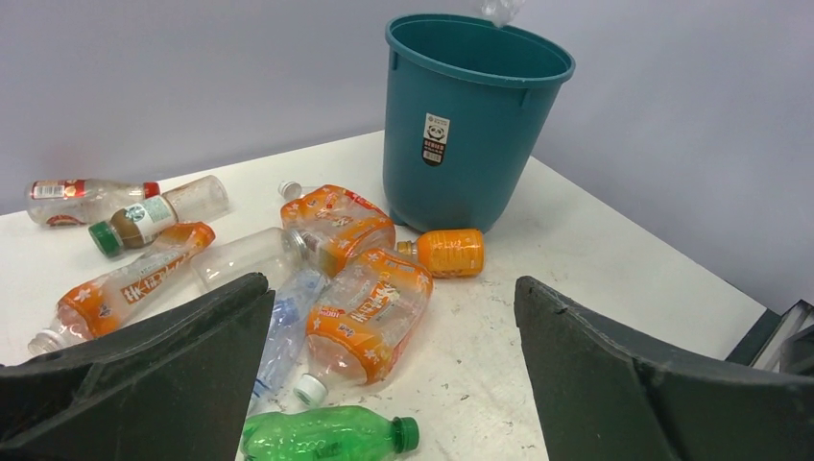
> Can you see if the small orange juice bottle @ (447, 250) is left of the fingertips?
No.
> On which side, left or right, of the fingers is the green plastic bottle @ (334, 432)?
left
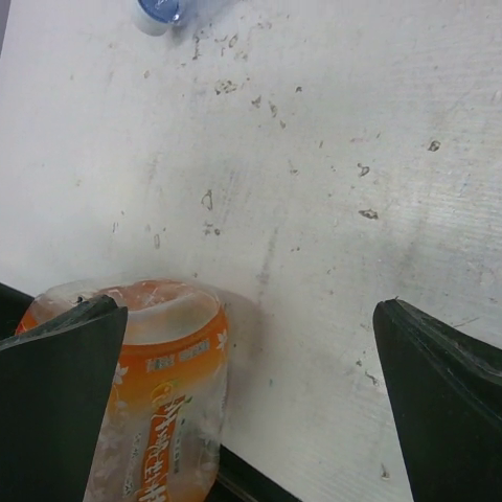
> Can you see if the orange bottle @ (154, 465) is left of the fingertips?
Yes.
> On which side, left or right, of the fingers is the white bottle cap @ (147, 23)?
left
